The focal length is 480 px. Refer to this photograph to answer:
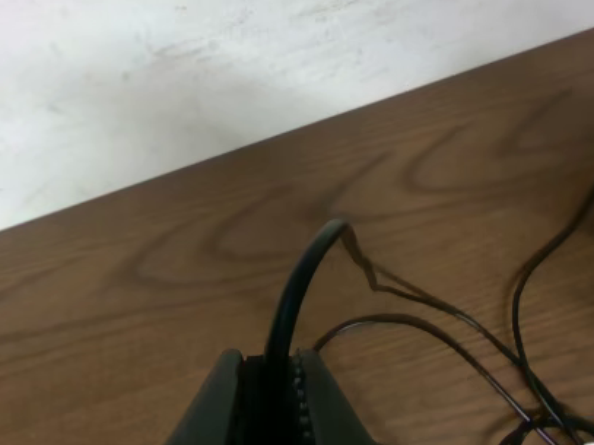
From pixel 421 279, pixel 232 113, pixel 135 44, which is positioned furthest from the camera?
pixel 232 113

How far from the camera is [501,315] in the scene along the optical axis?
40.7 cm

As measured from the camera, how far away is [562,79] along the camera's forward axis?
20.01 inches

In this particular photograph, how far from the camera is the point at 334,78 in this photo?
0.47 metres

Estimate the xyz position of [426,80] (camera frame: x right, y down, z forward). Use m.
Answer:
(0.141, -0.154, 0.518)

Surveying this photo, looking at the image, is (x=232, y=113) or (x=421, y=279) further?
(x=232, y=113)

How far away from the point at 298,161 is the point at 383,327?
7.45 inches

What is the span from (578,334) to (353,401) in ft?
0.62

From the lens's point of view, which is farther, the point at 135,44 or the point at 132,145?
the point at 132,145

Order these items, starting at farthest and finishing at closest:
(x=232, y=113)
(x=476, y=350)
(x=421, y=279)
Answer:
(x=232, y=113)
(x=421, y=279)
(x=476, y=350)

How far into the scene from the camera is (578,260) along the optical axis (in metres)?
0.42

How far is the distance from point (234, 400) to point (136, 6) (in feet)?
1.11

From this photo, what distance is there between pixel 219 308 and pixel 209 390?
1.205 feet

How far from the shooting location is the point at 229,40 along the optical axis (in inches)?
15.20

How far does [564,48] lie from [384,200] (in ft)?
0.90

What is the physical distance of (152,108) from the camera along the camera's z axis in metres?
0.42

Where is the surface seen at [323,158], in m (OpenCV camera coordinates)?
(0.027, -0.067, 0.494)

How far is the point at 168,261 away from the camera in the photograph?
0.46m

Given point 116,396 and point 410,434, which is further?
point 116,396

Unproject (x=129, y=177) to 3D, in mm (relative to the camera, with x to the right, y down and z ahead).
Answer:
(-178, -48, 491)

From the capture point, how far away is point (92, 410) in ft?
1.32

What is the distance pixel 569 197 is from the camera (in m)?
0.45

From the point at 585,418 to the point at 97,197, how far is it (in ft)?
1.59
